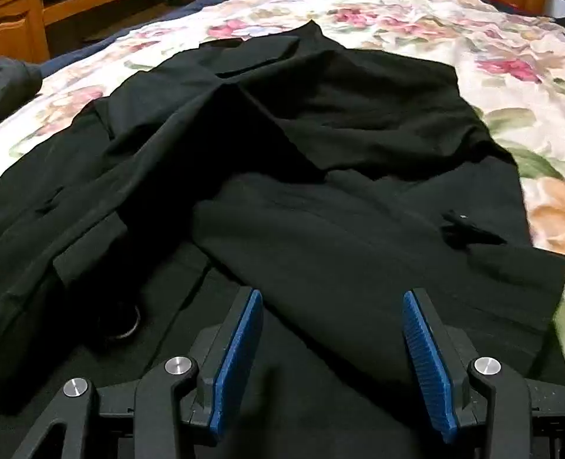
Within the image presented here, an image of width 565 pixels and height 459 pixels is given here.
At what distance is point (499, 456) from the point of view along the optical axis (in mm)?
45

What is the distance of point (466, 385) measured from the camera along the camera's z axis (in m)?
0.07

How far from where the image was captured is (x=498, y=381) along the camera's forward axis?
6.4 centimetres

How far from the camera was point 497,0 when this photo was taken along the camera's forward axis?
1.23 meters

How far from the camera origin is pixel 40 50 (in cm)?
106.8

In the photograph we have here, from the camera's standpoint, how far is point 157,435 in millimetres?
58

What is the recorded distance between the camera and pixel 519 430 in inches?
1.95

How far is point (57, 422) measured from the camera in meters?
0.06

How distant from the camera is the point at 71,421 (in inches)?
2.29
